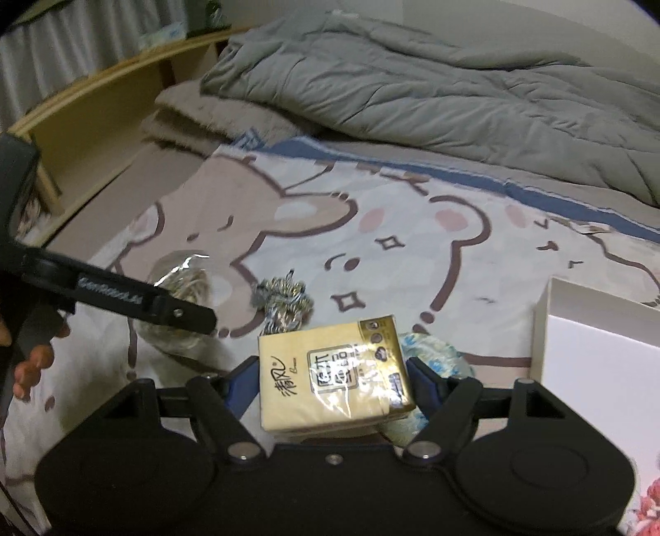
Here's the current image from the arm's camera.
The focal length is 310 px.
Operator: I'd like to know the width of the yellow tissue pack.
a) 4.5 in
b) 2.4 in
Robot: b) 2.4 in
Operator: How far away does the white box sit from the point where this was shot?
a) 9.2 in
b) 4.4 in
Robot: a) 9.2 in
